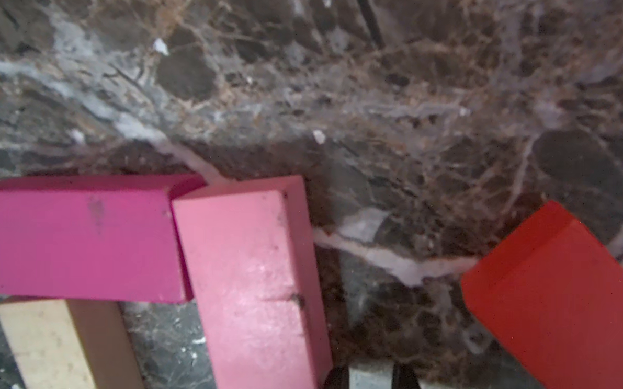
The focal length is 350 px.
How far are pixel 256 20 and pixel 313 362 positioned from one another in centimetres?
8.1

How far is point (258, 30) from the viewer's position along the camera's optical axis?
8.8 cm

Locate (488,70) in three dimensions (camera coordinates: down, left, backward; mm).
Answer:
(-27, -41, -75)

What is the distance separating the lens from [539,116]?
0.242 ft

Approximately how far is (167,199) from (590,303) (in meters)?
0.098

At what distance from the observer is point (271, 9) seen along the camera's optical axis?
0.283 ft

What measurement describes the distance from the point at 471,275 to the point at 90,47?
0.115 metres

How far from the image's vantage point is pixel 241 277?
0.295 ft

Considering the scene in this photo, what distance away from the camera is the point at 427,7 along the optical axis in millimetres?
76

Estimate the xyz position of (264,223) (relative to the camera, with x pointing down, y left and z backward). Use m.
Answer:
(0.006, 0.010, -0.085)

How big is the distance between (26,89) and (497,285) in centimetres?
13.5

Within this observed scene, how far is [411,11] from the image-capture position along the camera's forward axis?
0.077 metres

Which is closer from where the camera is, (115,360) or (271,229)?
(271,229)

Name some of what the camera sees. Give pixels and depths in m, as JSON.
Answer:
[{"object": "pink block", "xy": [261, 299], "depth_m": 0.090}, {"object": "red block", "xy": [602, 342], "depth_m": 0.069}]

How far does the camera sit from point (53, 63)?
0.108 m

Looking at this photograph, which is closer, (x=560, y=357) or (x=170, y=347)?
(x=560, y=357)

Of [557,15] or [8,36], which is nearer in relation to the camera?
[557,15]

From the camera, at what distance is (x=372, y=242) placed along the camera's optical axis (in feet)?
0.307
